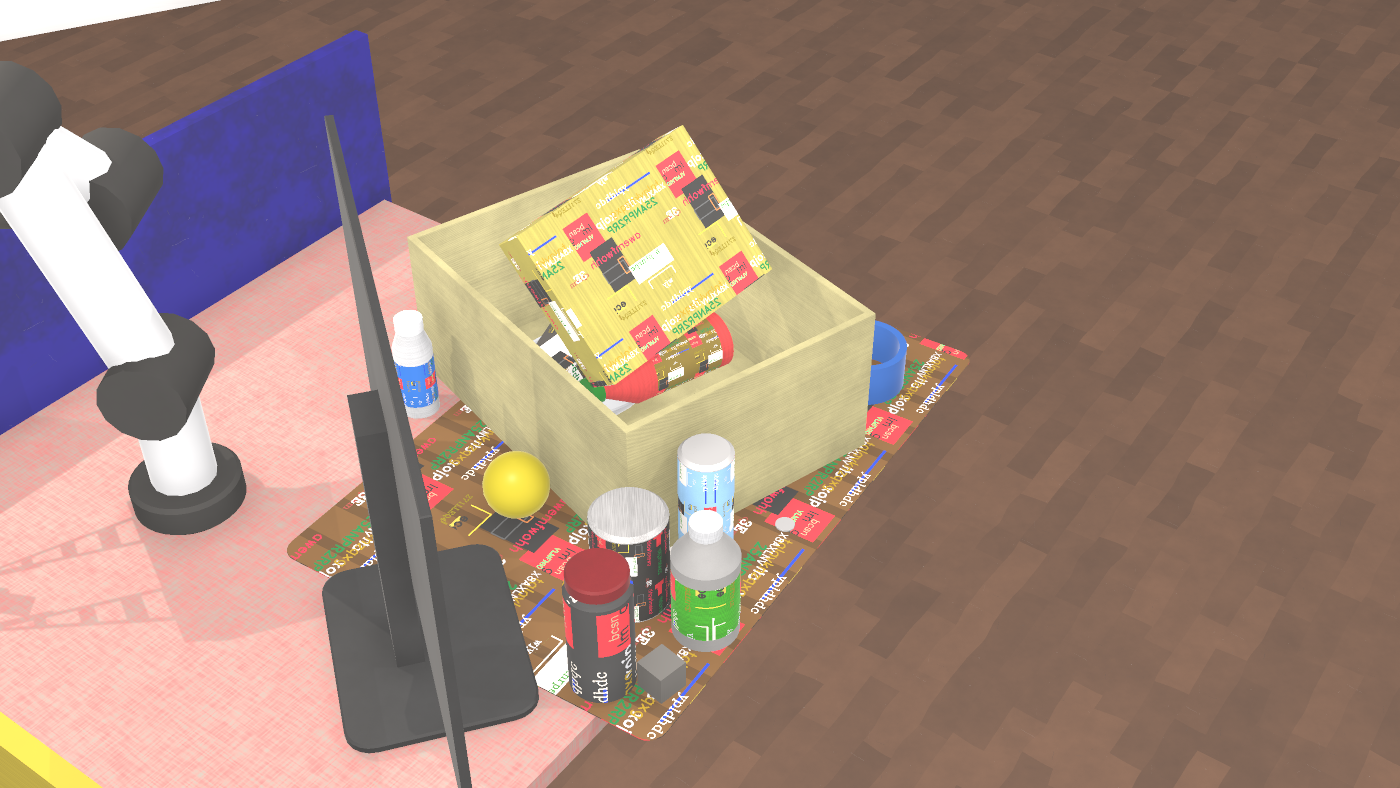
**Question:** Let me know whether the can at (706,479) is farther from the camera than 300 cm.
**Answer:** No

**Question:** The bottle at (674,363) to the surface at (12,499), how far in centimeters? Reply in plain English.
**Answer:** The actual distance between the bottle at (674,363) and the surface at (12,499) is close to 68 cm.

**Question:** Kindly provide the distance between the can at (706,479) and the surface at (1386,347). Report lengths in centimeters. Reply in plain English.
**Answer:** Between the can at (706,479) and the surface at (1386,347), the distance is 184 cm.

**Question:** How far away does the bottle at (674,363) sit from the point where this was shot in centimeters? Reply in plain English.
**Answer:** Looking through the camera, the bottle at (674,363) is about 162 cm away.

